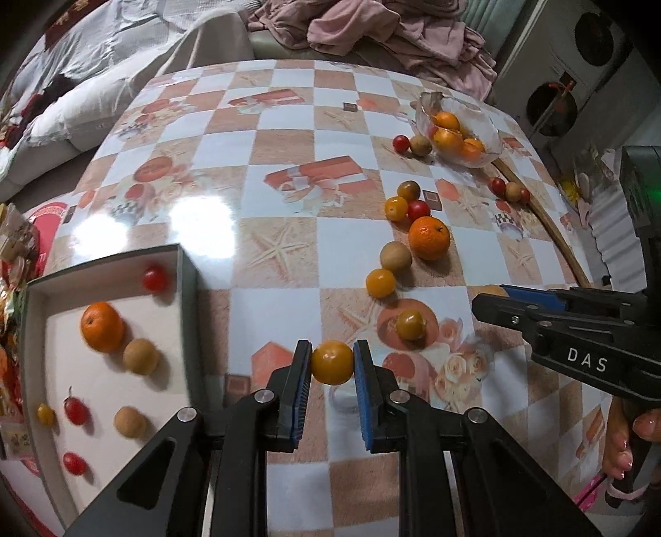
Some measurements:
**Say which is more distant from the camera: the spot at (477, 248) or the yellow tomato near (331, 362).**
spot at (477, 248)

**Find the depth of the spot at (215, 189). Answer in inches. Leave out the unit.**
8.2

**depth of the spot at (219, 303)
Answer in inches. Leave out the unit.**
6.8

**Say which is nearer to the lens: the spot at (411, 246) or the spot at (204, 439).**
spot at (204, 439)

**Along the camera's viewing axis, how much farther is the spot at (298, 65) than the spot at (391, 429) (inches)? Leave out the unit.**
9.7

